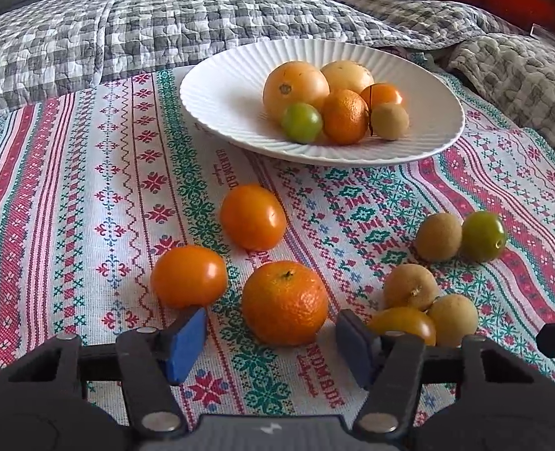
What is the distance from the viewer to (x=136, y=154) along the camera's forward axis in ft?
0.82

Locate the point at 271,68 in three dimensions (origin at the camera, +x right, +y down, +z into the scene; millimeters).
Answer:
(-5, -143, 315)

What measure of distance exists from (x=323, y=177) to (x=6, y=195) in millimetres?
230

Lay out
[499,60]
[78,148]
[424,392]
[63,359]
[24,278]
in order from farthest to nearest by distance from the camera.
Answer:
[499,60] > [78,148] > [24,278] > [424,392] > [63,359]

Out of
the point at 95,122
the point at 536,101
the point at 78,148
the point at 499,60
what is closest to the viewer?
the point at 78,148

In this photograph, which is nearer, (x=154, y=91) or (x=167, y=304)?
(x=167, y=304)

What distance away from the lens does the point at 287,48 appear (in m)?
0.33

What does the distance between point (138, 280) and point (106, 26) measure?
1.053 ft

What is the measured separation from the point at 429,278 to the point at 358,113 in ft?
0.41

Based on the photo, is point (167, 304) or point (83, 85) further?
point (83, 85)

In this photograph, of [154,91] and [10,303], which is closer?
[10,303]

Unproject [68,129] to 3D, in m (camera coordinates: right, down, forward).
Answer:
(-0.183, -0.085, 0.279)

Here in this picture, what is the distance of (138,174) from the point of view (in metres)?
0.24

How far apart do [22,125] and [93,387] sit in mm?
287

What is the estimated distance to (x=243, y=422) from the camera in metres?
0.06

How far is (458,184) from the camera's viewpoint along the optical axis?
0.25m

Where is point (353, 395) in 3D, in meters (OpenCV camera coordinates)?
(0.033, 0.073, 0.144)

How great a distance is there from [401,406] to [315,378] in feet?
0.29

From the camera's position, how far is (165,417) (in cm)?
6.1

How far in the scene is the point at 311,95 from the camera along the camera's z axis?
0.24 meters

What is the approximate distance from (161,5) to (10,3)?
56.6cm

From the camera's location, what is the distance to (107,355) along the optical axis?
0.09 metres

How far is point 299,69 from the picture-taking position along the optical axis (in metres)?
0.25
